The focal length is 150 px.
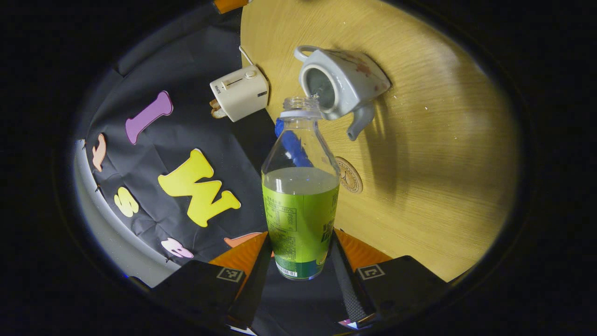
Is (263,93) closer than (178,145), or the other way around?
(263,93)

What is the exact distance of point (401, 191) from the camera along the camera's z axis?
17.5cm

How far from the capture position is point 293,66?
0.705 ft

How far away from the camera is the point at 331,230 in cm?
11.5

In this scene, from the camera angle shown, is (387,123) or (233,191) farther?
(233,191)

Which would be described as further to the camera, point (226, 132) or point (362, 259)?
point (226, 132)

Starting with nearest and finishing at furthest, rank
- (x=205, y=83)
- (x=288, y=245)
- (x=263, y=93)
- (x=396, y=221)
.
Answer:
(x=288, y=245)
(x=396, y=221)
(x=263, y=93)
(x=205, y=83)

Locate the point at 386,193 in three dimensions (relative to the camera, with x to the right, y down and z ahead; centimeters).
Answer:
(14.4, 4.0, 20.9)

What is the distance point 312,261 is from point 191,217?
687mm

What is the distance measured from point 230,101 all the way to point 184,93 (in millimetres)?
381

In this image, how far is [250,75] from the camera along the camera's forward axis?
304 millimetres

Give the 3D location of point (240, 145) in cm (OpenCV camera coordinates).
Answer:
(-22.5, -11.4, 54.4)

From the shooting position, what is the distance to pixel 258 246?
0.105m

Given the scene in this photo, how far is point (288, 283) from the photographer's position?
0.669 m

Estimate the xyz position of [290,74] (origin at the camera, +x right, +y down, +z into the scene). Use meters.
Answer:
(-0.016, -0.228, 0.247)

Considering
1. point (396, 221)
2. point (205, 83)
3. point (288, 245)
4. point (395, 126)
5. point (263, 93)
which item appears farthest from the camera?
point (205, 83)

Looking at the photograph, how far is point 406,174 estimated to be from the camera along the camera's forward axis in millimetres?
154

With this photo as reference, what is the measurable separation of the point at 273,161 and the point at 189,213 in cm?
69.6

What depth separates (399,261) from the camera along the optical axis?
0.197ft

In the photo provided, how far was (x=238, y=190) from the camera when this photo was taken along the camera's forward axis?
22.86 inches

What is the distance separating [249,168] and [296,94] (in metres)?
0.388

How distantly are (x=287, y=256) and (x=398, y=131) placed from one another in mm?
181

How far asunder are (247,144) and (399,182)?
525mm
